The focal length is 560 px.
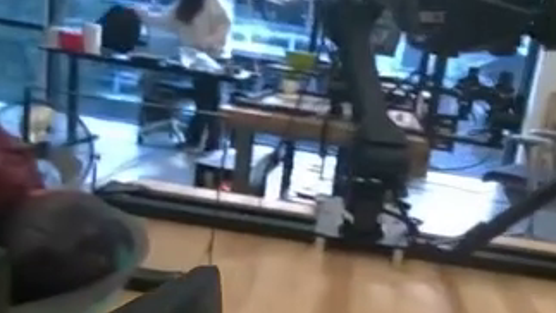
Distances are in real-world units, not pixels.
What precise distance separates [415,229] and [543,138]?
109.52 inches

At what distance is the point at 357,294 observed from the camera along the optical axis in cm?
61.7

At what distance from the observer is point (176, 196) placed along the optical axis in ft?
2.83

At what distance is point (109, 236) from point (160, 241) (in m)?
0.41

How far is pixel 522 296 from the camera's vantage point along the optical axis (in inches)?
25.77

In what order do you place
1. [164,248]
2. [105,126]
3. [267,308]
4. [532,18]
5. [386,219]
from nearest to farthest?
[532,18] → [267,308] → [164,248] → [386,219] → [105,126]

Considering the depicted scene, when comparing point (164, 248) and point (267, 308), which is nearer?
point (267, 308)

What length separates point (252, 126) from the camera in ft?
6.94

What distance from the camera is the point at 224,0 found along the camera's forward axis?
13.677ft

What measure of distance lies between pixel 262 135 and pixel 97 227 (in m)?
1.88

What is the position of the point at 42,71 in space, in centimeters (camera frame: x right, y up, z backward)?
(-175.2, 63.2, -453.9)

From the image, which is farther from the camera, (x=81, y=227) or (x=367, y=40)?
(x=367, y=40)

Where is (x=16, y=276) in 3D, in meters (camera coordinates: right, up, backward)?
(-0.122, -0.057, -0.278)

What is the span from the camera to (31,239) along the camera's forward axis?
0.28 metres

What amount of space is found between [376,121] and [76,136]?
357.2cm

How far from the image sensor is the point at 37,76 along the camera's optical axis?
4.55m

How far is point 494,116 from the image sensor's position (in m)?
2.00
